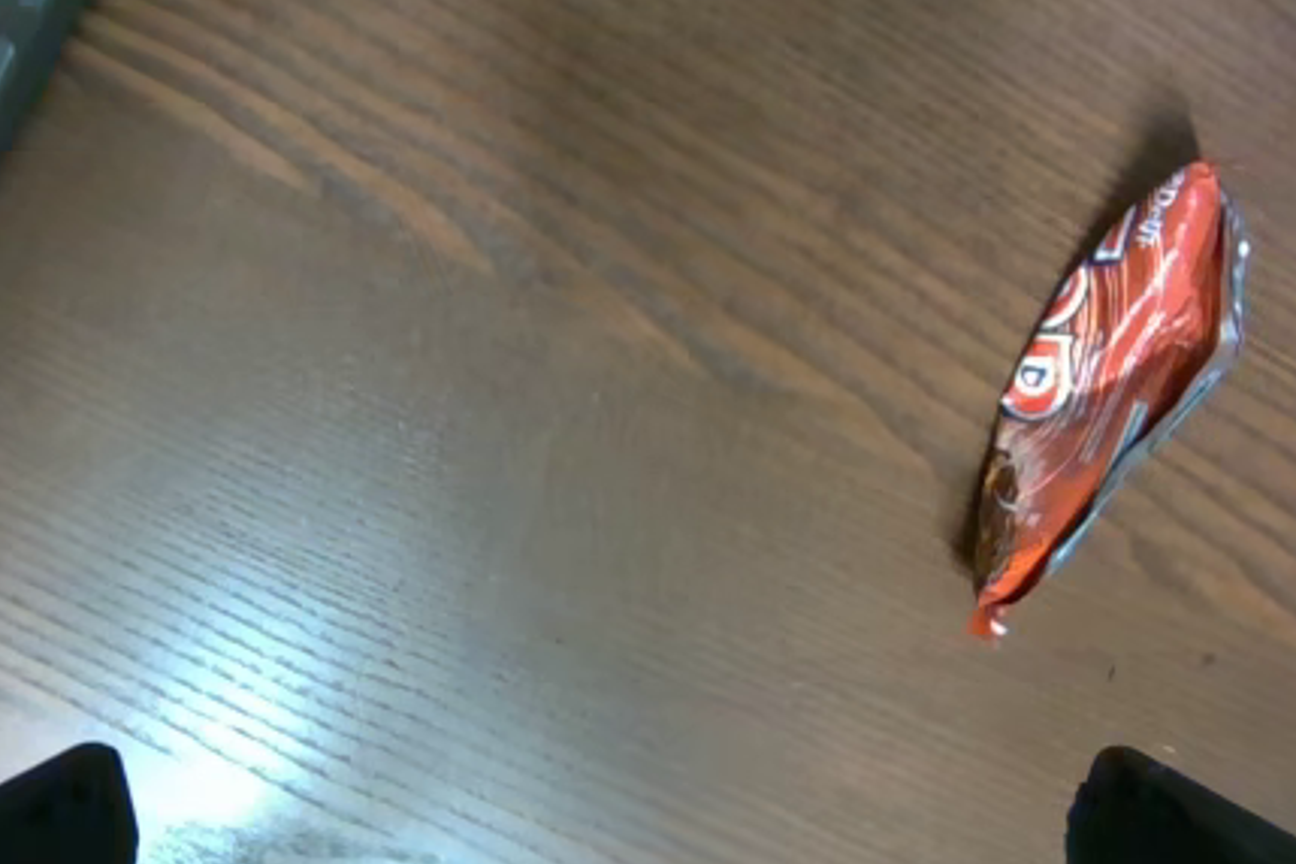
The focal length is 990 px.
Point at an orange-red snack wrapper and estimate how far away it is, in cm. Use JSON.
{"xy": [1140, 333], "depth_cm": 31.3}
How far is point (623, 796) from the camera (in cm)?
33.1
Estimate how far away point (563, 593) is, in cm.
32.3
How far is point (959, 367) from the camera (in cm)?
33.2
